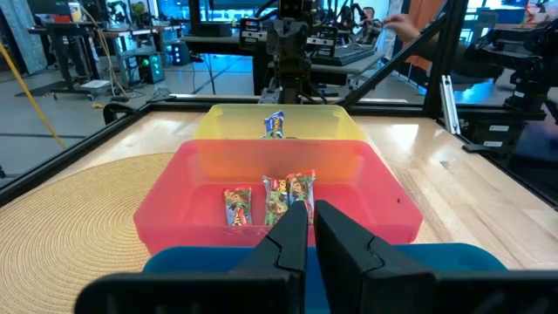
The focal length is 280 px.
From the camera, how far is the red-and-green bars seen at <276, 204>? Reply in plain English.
The z-distance from the camera to the red-and-green bars seen at <276, 204> is 36.5 centimeters.
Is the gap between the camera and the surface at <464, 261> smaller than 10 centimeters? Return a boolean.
false
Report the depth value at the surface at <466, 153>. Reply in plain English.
In camera coordinates, the surface at <466, 153> has a depth of 53.8 centimeters.
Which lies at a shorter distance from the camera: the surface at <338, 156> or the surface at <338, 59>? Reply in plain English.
The nearer to the camera, of the surface at <338, 156> and the surface at <338, 59>, is the surface at <338, 156>.
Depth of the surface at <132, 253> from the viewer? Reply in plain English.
The surface at <132, 253> lies at roughly 30.4 centimeters from the camera.
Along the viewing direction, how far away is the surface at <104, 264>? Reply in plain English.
Along the camera's viewing axis, the surface at <104, 264> is 28.9 centimeters out.
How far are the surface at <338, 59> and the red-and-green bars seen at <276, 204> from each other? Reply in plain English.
The surface at <338, 59> and the red-and-green bars seen at <276, 204> are 81.2 centimeters apart.
